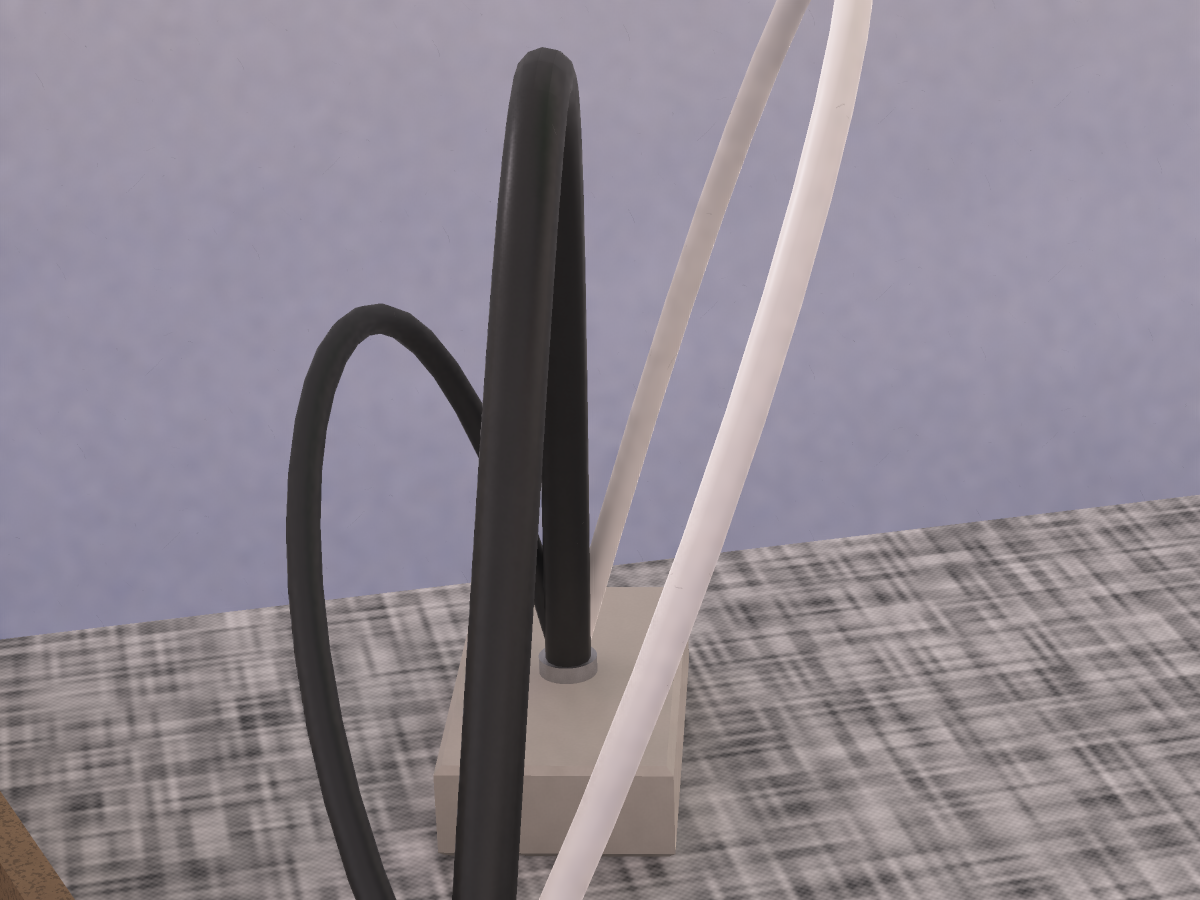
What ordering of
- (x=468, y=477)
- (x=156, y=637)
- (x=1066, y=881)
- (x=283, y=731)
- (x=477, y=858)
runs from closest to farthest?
1. (x=477, y=858)
2. (x=1066, y=881)
3. (x=283, y=731)
4. (x=156, y=637)
5. (x=468, y=477)

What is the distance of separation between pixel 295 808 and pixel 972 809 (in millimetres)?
193

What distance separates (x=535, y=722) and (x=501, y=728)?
8.85 inches

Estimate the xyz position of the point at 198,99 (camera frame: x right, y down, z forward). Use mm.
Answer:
(-164, -143, 1112)

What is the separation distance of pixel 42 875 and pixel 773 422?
25.85 inches

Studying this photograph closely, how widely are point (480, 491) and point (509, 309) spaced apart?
0.124 ft

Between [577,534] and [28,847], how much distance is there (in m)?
0.20

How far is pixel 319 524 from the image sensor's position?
60.1cm

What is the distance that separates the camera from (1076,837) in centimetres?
75.4

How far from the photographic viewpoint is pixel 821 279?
3.944 ft

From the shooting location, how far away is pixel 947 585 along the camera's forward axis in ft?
2.96

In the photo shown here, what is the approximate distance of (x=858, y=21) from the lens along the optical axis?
21.62 inches

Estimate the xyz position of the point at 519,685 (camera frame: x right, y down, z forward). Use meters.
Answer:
(-0.016, 0.047, 0.543)

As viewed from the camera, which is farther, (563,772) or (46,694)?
(46,694)

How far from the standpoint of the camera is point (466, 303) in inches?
46.08

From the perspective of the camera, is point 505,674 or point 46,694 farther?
point 46,694

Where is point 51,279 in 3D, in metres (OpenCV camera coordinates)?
(-0.227, -0.070, 1.127)

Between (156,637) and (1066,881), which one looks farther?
(156,637)

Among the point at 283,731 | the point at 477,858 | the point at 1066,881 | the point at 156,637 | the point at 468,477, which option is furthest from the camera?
the point at 468,477

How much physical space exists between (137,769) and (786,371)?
48.3cm

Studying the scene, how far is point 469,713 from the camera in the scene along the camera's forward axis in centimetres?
54.4

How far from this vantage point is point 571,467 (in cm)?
74.5

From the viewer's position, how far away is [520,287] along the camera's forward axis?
0.56 metres
